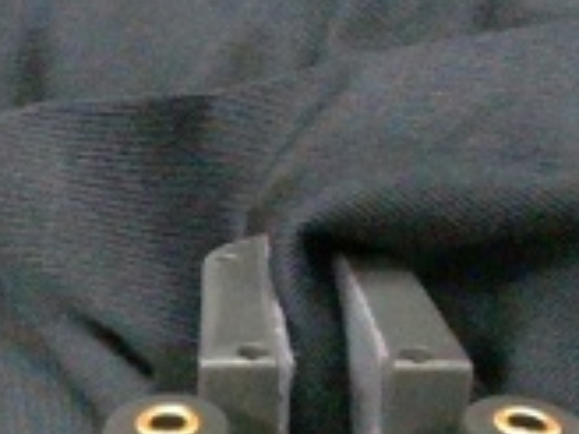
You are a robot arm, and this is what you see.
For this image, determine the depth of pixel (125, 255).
9.6 centimetres
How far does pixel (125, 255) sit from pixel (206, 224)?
1.2 centimetres
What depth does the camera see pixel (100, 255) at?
9.6 centimetres
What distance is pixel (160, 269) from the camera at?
9.7 centimetres
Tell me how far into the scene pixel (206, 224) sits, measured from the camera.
10.0 centimetres
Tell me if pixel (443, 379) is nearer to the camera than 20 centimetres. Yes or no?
yes
